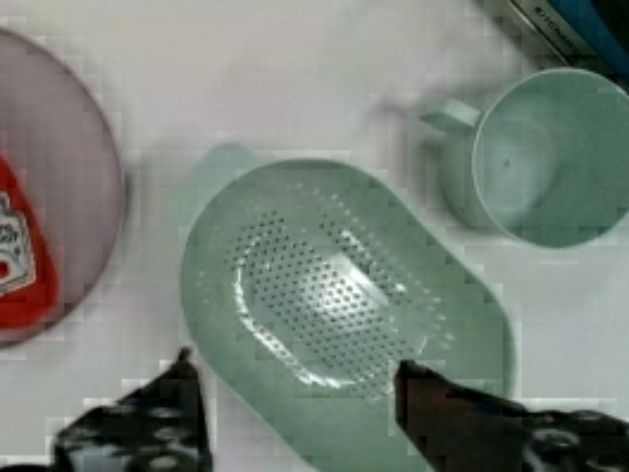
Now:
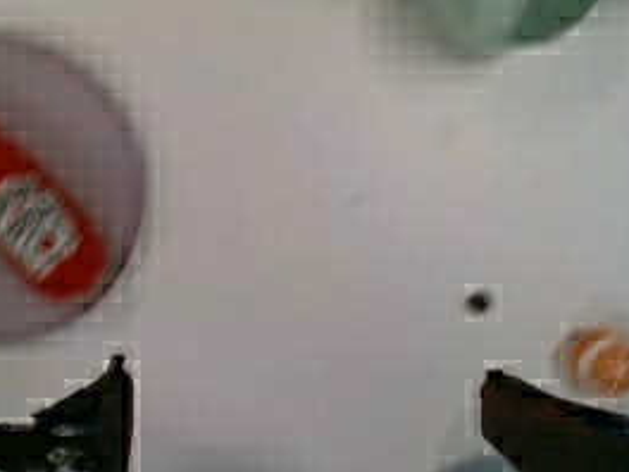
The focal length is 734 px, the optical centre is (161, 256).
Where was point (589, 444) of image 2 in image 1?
on the gripper
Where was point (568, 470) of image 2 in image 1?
on the gripper
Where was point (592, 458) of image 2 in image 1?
on the gripper
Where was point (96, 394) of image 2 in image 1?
on the gripper
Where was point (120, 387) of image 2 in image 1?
on the gripper
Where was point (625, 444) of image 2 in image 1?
on the gripper
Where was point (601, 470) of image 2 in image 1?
on the gripper
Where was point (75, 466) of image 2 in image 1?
on the gripper
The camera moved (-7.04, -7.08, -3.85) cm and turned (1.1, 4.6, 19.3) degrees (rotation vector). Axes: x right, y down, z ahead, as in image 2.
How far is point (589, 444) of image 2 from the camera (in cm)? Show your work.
In image 1: it moves with the camera, so can't triangulate
Depth by eye ≈ 13.0 cm
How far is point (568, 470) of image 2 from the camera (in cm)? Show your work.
In image 1: it moves with the camera, so can't triangulate
Depth by eye ≈ 13.7 cm
